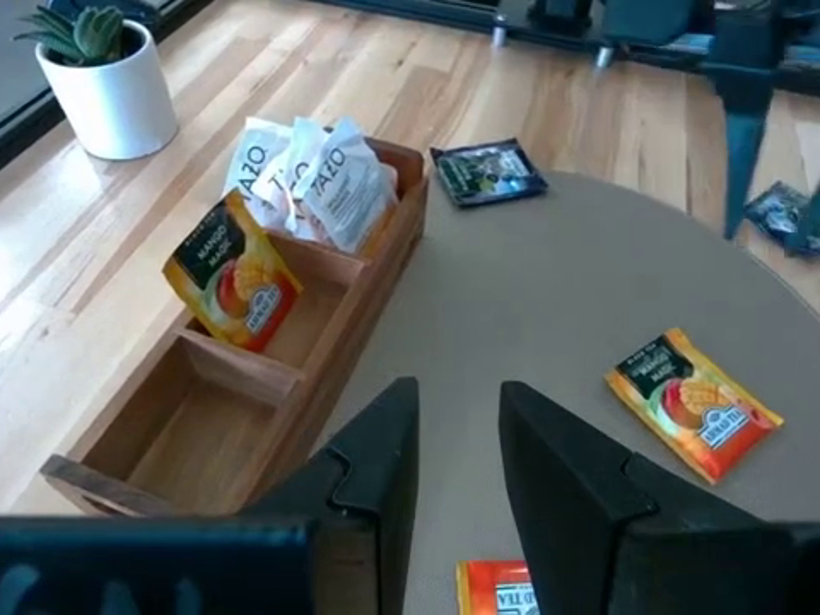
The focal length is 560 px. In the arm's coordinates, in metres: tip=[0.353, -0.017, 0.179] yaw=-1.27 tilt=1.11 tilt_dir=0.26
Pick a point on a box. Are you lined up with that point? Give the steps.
Box: pixel (253, 385)
Spot straight below the gripper: below the image
Error right in the image ≈ -0.083 m
Error up in the image ≈ 0.101 m
Image right, in the arm's axes = (cos(yaw), sin(yaw)) = (cos(-1.27), sin(-1.27)) = (0.296, -0.955)
Image up, in the arm's axes = (-sin(yaw), cos(yaw)) = (0.955, 0.296)
Move = error right × image right + error up × image up = -0.083 × (0.296, -0.955) + 0.101 × (0.955, 0.296) = (0.072, 0.109) m
Goal = tip + move = (0.353, -0.017) + (0.072, 0.109) = (0.425, 0.092) m
Distance to move = √(0.072² + 0.109²) = 0.131 m
Lined up (within 0.02 m)? 0.131 ≥ 0.02, so no
